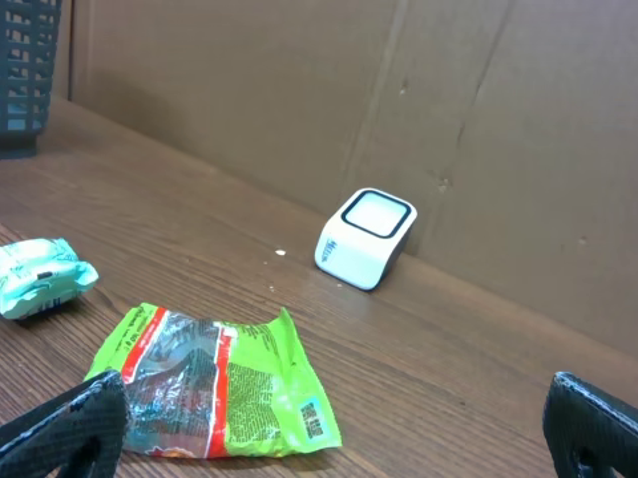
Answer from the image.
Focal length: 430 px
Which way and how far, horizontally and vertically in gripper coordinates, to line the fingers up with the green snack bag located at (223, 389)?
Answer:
Left by 7.5 centimetres, down by 14.3 centimetres
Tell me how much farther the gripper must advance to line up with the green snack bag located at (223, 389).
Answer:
14.9 centimetres
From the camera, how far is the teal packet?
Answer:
32.5 centimetres
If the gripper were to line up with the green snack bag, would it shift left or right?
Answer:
Left
